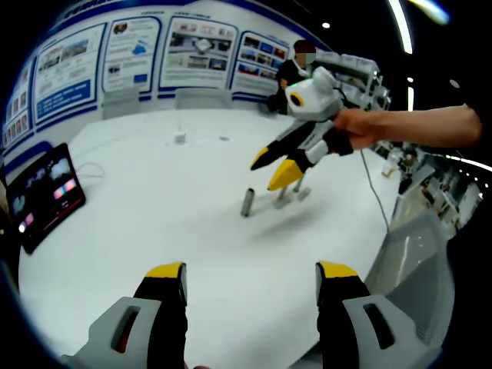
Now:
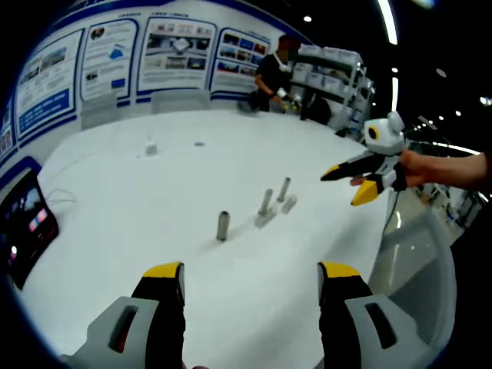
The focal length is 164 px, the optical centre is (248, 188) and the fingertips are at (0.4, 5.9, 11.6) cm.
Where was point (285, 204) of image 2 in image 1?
[300, 193]
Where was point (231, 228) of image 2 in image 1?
[253, 206]
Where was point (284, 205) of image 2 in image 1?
[298, 194]
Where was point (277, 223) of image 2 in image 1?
[293, 208]
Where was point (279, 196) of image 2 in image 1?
[295, 186]
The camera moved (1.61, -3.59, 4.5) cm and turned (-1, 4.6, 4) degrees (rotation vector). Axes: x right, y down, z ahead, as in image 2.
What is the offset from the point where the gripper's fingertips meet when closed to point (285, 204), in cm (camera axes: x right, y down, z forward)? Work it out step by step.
In image 1: (300, 193)
Lens distortion: small
Without the rotation = (300, 193) rotated by (1, -4.6, -4) degrees = (286, 187)
Shift in y = 187 - 204 = -17 px
Pixels from centre = 187 - 188 = -1 px
Depth = (focal length × move down - pixels from centre × move ahead) / shift = (164 × (-3.59) - (-1) × 4.5) / (-17) = (-588.76 - (-4.5)) / (-17) = -584.26 / (-17) = 34.4 cm
Right of the camera ≈ 8.0 cm
Down from the camera ≈ 3.4 cm
From the fingertips = (right, down, depth) - fingertips = (8.0, 3.4, 34.4) - (0.4, 5.9, 11.6) = (7.6, -2.5, 22.8) cm
Between the fingers? no
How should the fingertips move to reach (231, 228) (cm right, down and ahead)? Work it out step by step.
In image 1: (253, 206)
Lens distortion: small
Without the rotation = (253, 206) rotated by (1, -4.6, -4) degrees = (241, 203)
Shift in y = 203 - 228 = -25 px
Pixels from centre = 203 - 188 = 15 px
Depth = (focal length × move down - pixels from centre × move ahead) / shift = (164 × (-3.59) - 15 × 4.5) / (-25) = (-588.76 - 67.5) / (-25) = -656.26 / (-25) = 26.3 cm
Right of the camera ≈ -2.9 cm
Down from the camera ≈ 6.6 cm
From the fingertips = (right, down, depth) - fingertips = (-2.9, 6.6, 26.3) - (0.4, 5.9, 11.6) = (-3.3, 0.7, 14.7) cm
Between the fingers? no
